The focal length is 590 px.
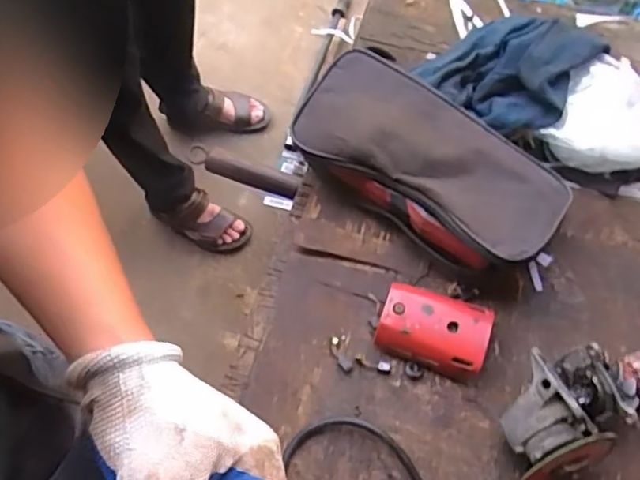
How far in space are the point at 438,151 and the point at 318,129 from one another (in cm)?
10.1

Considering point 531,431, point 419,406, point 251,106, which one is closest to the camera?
point 531,431

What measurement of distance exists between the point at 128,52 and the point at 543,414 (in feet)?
2.903

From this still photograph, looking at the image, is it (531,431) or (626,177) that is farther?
(626,177)

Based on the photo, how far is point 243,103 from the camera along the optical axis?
1.527 meters

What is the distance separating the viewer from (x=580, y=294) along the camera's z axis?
49.9 centimetres

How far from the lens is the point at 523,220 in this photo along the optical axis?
46.4 cm

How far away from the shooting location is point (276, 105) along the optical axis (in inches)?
60.08

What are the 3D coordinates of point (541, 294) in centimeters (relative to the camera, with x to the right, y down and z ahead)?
(18.8, 4.6, 50.3)

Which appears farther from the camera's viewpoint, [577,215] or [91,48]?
[91,48]

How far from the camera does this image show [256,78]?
1588 millimetres

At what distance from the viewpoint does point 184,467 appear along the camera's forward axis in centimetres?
26.4

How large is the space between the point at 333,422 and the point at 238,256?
0.939m

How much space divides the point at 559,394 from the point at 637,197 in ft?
0.719

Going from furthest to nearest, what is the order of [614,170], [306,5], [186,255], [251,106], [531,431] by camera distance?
[306,5]
[251,106]
[186,255]
[614,170]
[531,431]

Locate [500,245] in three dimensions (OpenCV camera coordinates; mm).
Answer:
(135, 4, 441)

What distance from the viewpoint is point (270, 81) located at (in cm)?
157.0

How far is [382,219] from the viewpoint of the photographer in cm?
52.8

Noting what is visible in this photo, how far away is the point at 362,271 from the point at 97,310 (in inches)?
10.26

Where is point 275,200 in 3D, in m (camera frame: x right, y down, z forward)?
(-0.109, -0.096, 1.445)

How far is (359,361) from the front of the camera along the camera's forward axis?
478mm

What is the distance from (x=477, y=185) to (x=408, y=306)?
11.4 centimetres

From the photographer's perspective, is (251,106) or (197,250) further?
(251,106)
